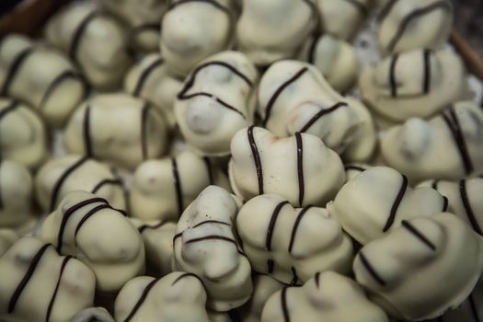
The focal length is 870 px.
The span of the white chocolate candy at pixel (213, 248) along its longest direction is 3.2 cm.
The span of the white chocolate candy at pixel (213, 248) from edge to edge is 1.8 cm.
